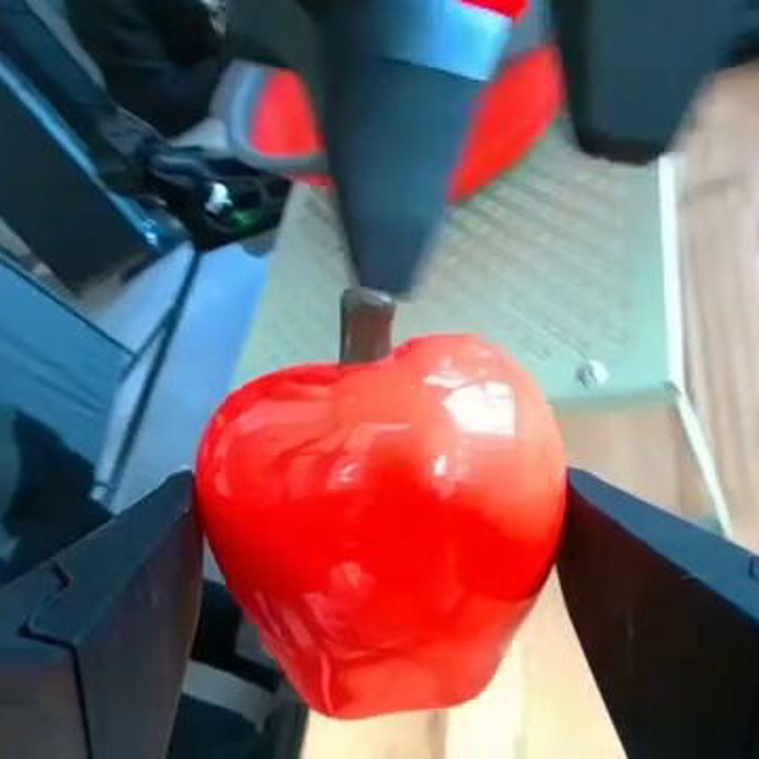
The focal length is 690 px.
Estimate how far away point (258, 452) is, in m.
0.091
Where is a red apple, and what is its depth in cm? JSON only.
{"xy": [378, 517], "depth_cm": 8.4}
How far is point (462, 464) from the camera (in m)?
0.083
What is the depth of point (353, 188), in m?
0.134
